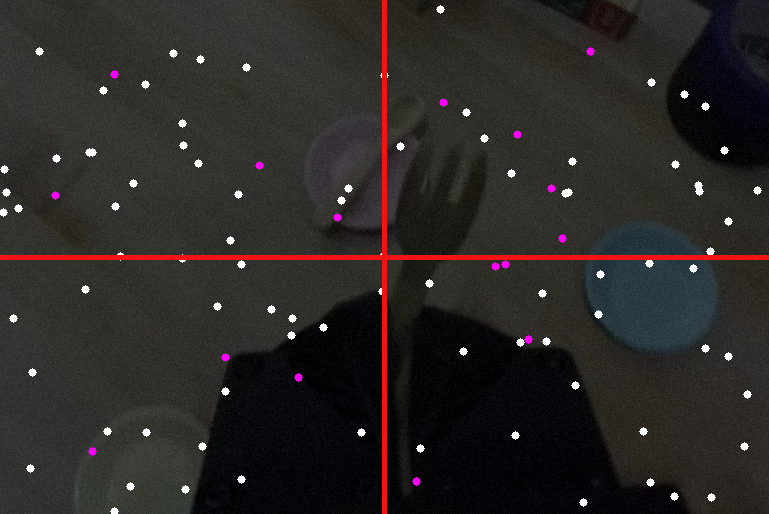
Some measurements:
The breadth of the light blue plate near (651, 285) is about 8.1 cm.
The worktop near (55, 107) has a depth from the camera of 41.2 cm.
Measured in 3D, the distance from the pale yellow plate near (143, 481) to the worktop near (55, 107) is 25.6 cm.
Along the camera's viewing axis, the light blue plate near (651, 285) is 37.3 cm out.
